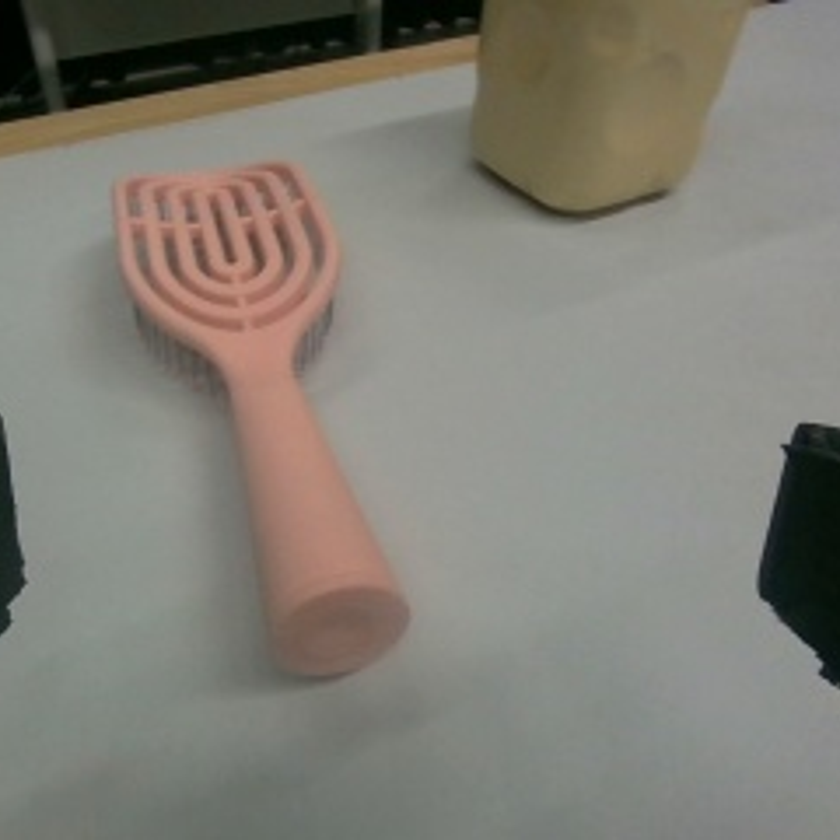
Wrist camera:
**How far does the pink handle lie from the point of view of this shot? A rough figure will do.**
About 16 centimeters

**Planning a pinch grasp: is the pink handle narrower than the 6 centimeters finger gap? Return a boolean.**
True

